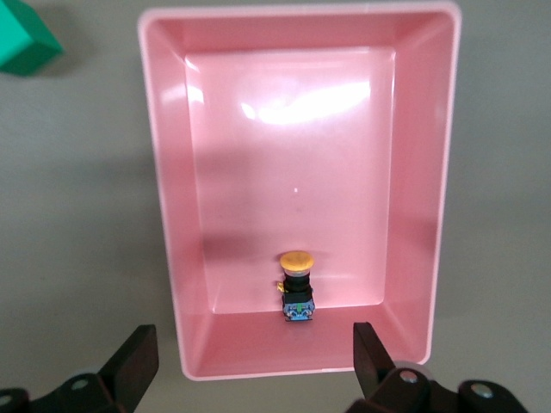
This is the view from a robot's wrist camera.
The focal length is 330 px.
Input: Could you work out how far sideways the hand must move to line up with the pink bin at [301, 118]? I need it in cm. Number only. Positive means right.
Output: +3.8
Input: Break down the path from the hand to the green cube into its three gripper-frame parts. I need it in cm. Number only. Count right and down and forward as positive.
Output: -21.1, -18.8, +15.8
Input: Ignoring left-right and up-down, how far ahead of the fingers along the gripper's axis is the pink bin? I need it in cm. Number only.
Output: 20.9
Input: What's the image-vertical offset of the pink bin from the gripper's line in the wrist camera? I need it in cm. Number only. Use signs: + is down.
Output: -13.2
